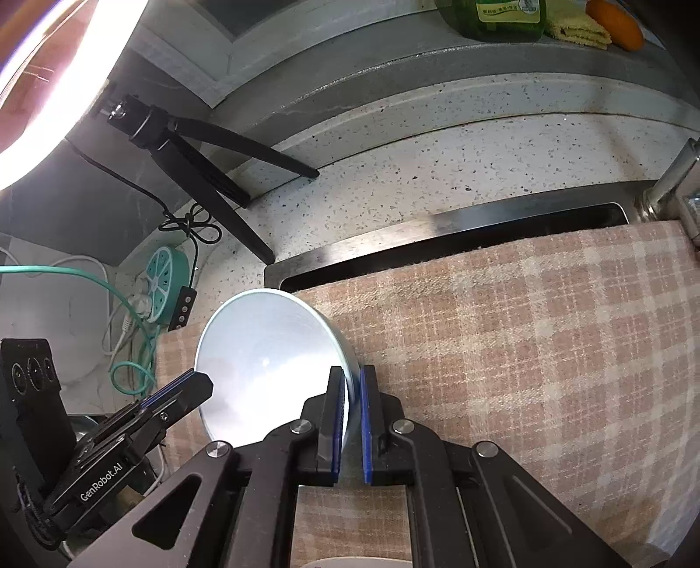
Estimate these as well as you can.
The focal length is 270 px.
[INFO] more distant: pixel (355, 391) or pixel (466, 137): pixel (466, 137)
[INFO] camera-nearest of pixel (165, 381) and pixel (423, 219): pixel (423, 219)
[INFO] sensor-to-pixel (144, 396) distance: 33.8 cm
